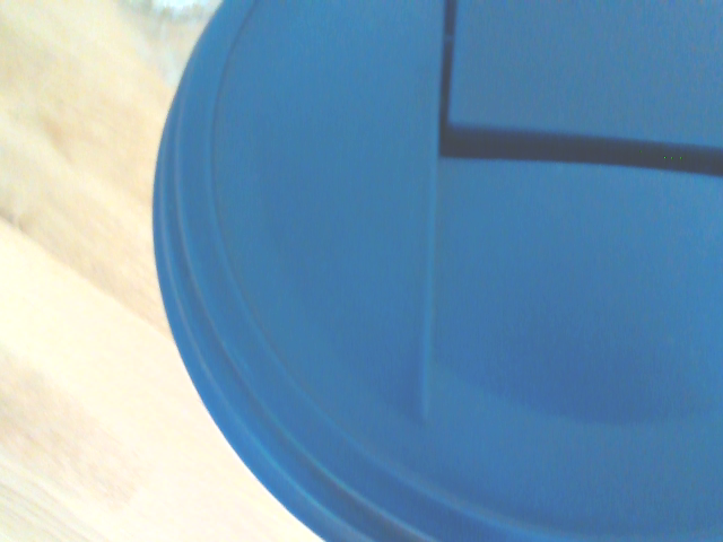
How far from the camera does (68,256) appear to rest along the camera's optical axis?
1.362ft

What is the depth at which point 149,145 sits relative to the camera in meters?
0.43

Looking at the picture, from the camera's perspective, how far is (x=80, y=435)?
408 mm

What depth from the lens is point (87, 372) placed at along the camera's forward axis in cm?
41.2

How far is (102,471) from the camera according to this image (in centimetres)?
40.9

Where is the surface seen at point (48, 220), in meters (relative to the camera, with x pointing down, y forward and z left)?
(-0.026, 0.413, 0.188)

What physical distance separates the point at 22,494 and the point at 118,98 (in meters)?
0.24

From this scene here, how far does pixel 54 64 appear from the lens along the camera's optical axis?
1.406 ft

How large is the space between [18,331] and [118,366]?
59 mm

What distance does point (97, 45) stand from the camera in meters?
0.43

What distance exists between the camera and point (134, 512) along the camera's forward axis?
0.41 m

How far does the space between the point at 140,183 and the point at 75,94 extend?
68 mm

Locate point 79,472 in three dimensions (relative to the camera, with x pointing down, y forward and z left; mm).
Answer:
(122, 404, 166)

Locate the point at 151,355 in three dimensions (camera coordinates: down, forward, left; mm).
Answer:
(55, 420, 129)

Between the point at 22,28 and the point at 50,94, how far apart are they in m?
0.05

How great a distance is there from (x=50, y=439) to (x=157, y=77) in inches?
9.08

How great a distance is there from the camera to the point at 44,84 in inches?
16.75

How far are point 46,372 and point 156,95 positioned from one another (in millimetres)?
182
